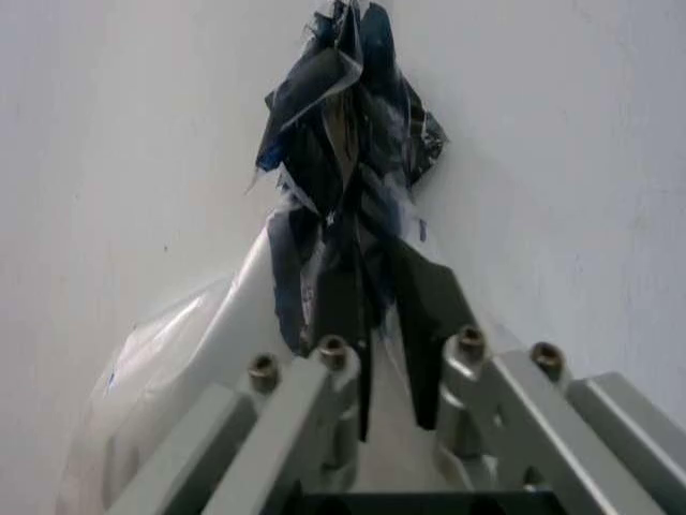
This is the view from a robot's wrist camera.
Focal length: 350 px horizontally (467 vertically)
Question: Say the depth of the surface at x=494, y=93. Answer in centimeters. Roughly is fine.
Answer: Depth: 16 cm.

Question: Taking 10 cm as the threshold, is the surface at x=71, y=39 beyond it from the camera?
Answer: Yep

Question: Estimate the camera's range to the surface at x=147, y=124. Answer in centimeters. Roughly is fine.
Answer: 23 cm from the camera.

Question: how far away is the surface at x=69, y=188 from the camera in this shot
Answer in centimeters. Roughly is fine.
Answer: 26 cm, roughly.

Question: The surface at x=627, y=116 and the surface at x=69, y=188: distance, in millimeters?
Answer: I get 342 mm.

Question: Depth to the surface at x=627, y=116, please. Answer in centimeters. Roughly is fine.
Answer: Roughly 14 cm from the viewpoint.

